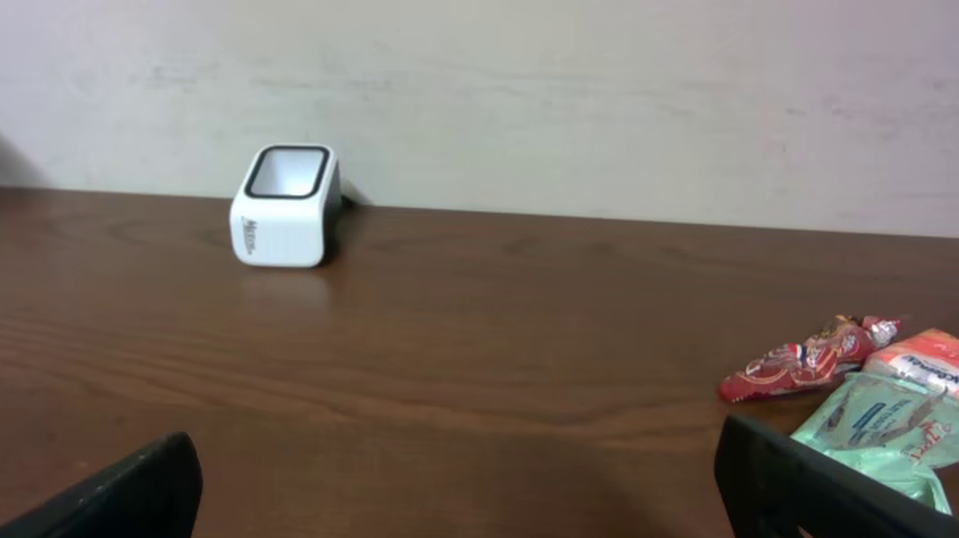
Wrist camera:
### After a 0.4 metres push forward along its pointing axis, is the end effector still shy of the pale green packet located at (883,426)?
no

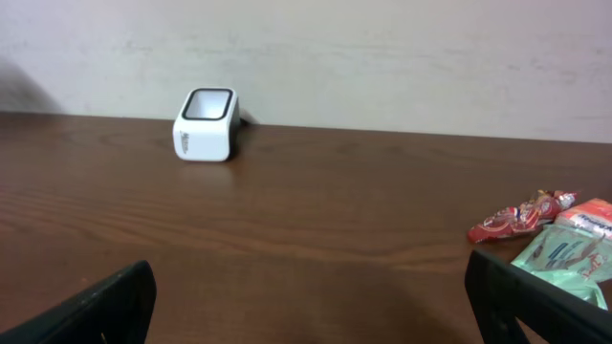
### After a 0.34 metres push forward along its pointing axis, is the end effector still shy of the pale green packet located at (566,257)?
no

